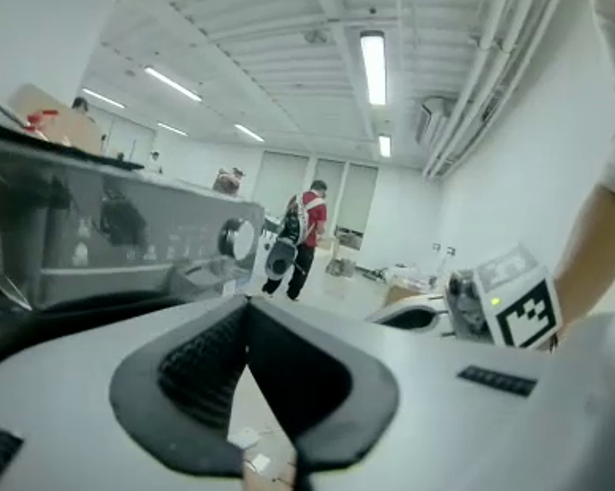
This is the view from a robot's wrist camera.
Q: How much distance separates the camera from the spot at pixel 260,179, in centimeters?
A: 536.5 centimeters.
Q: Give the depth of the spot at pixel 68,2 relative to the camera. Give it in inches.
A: 17.1 inches.
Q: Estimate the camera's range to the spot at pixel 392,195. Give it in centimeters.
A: 515.7 centimeters.
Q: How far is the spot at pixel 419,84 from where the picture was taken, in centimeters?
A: 244.7 centimeters.
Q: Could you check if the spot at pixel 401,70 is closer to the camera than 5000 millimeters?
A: Yes.
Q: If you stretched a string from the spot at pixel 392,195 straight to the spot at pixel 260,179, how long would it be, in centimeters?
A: 296.6 centimeters.
